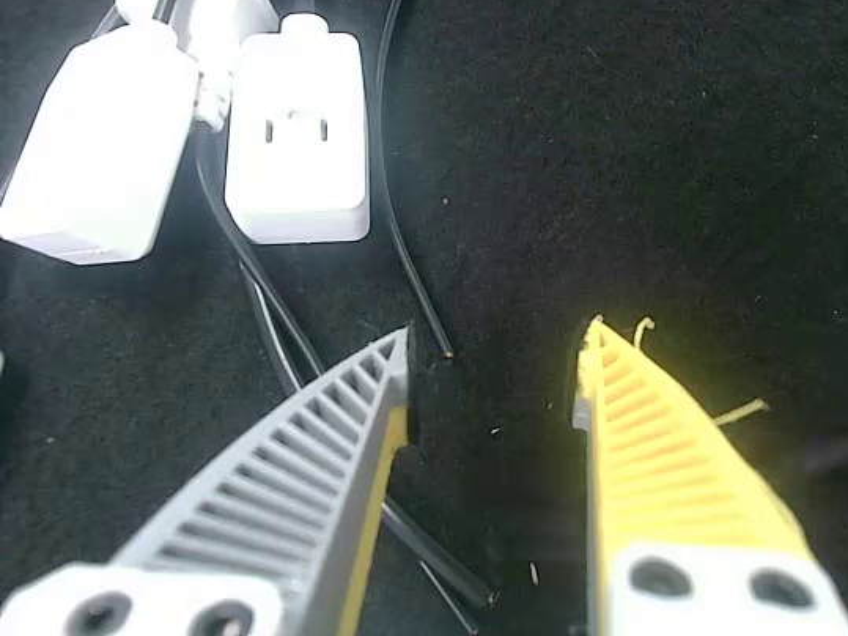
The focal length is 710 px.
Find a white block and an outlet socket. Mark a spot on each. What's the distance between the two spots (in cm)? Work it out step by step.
White block: pixel (103, 148), depth ≈ 15.3 cm
Outlet socket: pixel (298, 134), depth ≈ 16.3 cm
Difference across the image ≈ 3.9 cm
Depth difference = 16.3 - 15.3 = 1.0 cm
Distance = sqrt(difference across the image^2 + depth difference^2) = sqrt(3.9^2 + 1.0^2) = 4.0 cm
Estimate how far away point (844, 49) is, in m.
0.217
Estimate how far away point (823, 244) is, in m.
0.189
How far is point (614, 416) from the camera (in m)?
0.111
